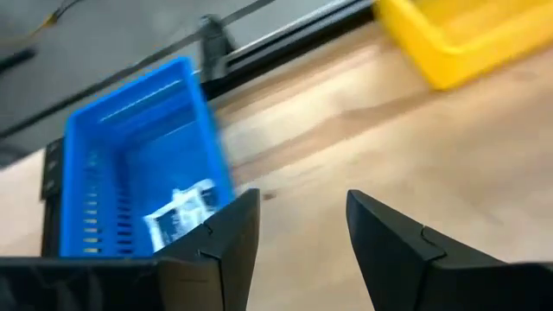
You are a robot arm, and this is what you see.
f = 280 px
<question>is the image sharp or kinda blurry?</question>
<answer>Blurry overall</answer>
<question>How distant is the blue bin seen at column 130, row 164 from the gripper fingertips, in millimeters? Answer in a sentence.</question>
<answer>The gap between the jaw tips and the blue bin seen at column 130, row 164 is about 205 millimetres.</answer>
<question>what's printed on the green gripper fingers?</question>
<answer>The fingers are black, with no visible print</answer>
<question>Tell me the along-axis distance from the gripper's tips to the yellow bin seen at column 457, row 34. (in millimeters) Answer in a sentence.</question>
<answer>The forward distance from the fingertips along the tool axis to the yellow bin seen at column 457, row 34 is 141 millimetres.</answer>
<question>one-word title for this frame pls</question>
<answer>Bins</answer>
